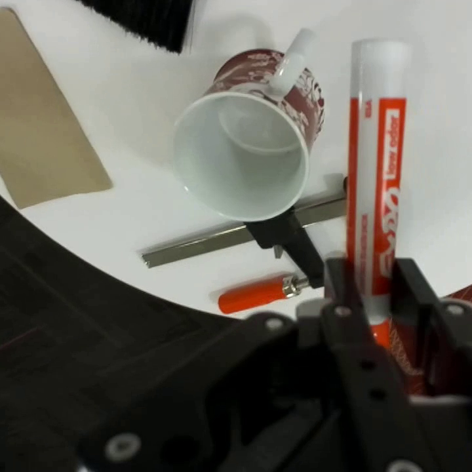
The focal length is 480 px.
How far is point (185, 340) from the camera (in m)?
1.84
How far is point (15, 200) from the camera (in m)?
0.48
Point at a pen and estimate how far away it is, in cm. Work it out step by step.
Pixel: (375, 162)
Opposite edges: (348, 190), (399, 194)
Apparent span = sqrt((399 - 348)^2 + (194 - 190)^2) = 51 px
True span: about 1.7 cm
Depth = focal length * true span / apparent span = 480 * 1.7 / 51 = 16.0 cm
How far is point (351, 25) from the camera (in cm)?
33.5
